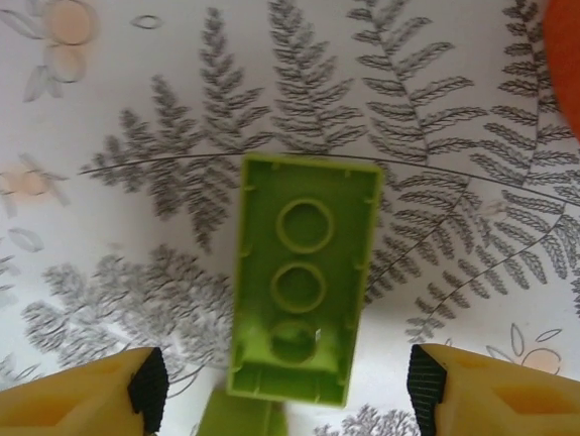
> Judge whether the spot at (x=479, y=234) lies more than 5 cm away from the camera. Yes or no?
Yes
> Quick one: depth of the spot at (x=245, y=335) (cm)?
10.7 cm
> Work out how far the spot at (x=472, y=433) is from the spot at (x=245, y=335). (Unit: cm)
5.9 cm
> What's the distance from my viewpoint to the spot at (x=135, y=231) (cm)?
10.9 cm
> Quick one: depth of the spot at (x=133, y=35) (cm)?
9.5 cm
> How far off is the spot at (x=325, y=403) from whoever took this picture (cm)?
10.6 cm
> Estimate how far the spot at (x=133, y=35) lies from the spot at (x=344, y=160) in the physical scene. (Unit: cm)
6.1 cm
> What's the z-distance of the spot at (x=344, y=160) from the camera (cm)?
10.0 cm
